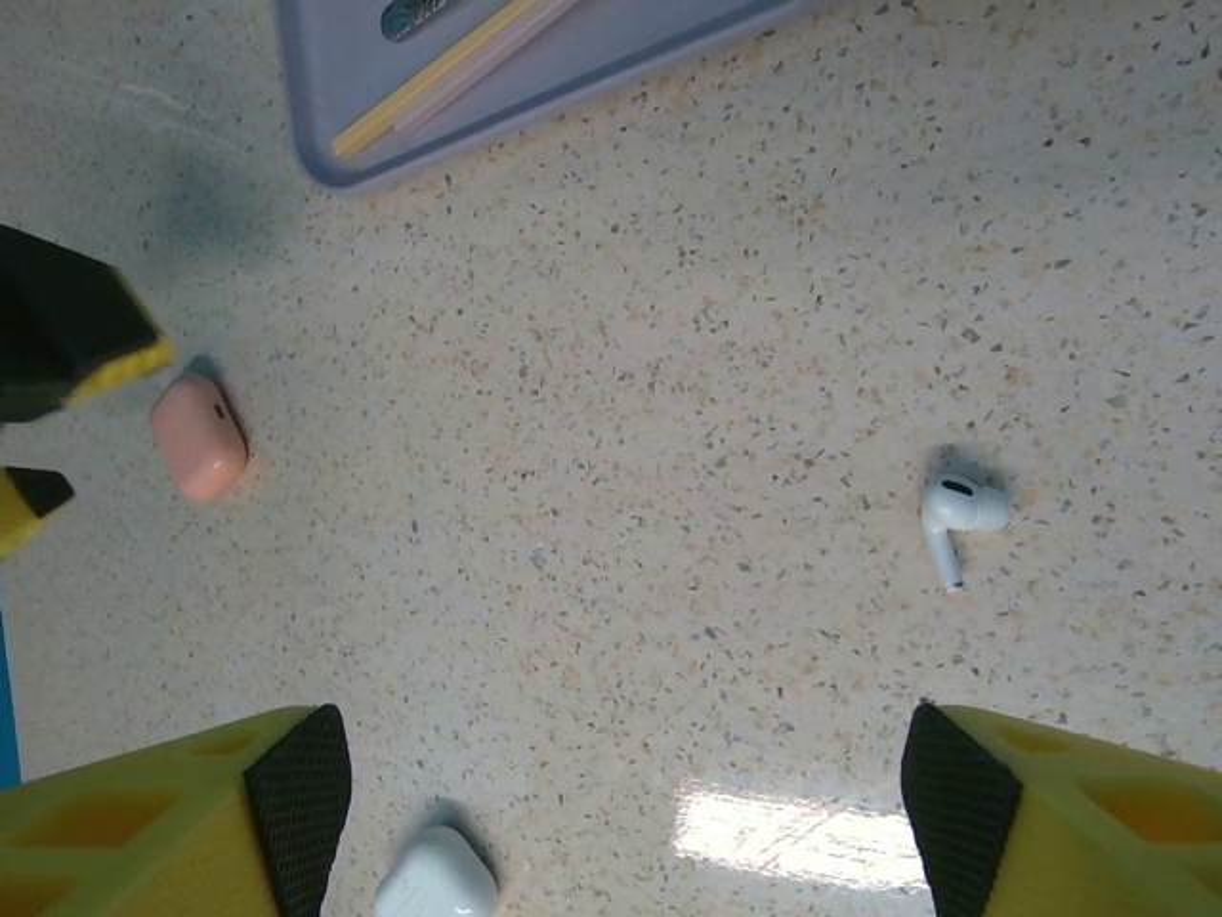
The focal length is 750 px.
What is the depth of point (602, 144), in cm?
26.1
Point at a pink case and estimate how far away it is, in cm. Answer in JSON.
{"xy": [193, 425], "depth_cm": 35.9}
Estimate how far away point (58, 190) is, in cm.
43.5
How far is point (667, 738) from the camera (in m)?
0.265
